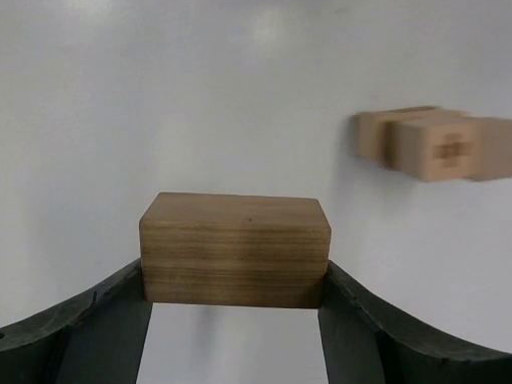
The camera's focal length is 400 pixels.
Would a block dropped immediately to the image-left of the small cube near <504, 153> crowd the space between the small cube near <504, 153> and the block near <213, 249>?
Yes.

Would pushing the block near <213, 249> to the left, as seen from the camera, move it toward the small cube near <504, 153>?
No.

